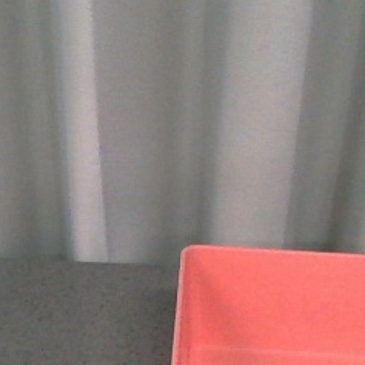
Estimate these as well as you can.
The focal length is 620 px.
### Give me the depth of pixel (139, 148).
25.4 inches

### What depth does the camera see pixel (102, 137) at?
24.7 inches

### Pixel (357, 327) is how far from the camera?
21.4 inches

